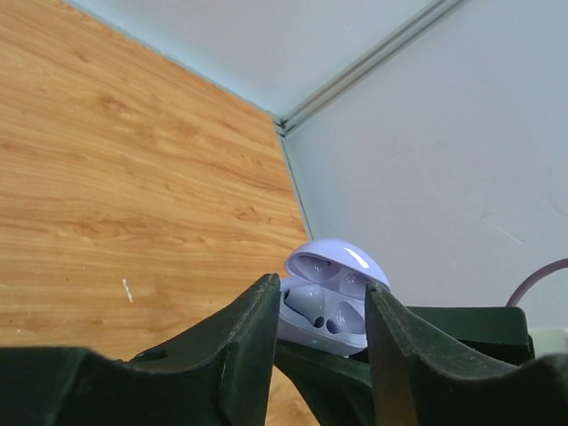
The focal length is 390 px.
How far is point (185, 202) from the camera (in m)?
0.532
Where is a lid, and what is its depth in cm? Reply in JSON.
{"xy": [334, 264], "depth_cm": 15.7}
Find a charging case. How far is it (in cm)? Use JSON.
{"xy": [321, 313], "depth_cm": 15.4}
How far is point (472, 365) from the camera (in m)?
0.071
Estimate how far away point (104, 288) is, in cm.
38.8
